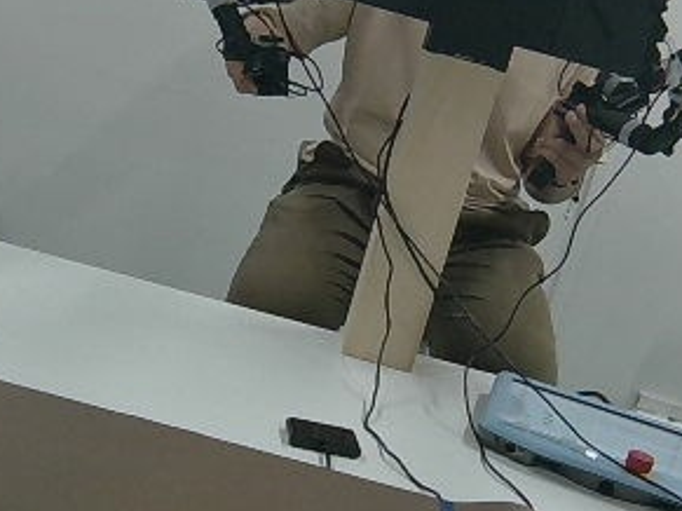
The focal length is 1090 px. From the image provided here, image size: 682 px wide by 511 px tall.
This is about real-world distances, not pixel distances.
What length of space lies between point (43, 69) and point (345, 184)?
3.792ft

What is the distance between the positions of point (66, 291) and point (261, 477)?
672 mm

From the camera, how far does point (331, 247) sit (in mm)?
1641

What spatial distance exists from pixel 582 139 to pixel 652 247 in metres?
1.190

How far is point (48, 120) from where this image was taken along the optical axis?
8.700 ft

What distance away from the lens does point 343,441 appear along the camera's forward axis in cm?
111.1

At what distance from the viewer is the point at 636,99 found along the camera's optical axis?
56.62 inches

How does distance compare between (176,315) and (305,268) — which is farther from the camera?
(305,268)

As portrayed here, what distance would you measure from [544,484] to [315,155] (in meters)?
0.851

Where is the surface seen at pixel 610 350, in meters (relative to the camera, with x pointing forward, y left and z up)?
(2.805, -0.688, -0.243)

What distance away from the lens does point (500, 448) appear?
1.218 metres

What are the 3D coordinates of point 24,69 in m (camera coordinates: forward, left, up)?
(2.624, 0.768, 0.452)

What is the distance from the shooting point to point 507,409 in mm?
1269

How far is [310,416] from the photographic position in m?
1.173

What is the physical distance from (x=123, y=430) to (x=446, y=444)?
1.722 ft

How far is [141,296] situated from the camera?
1404mm

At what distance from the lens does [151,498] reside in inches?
26.55

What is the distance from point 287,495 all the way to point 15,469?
0.180m

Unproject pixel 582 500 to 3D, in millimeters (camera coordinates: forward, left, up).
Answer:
(1148, -253, -257)
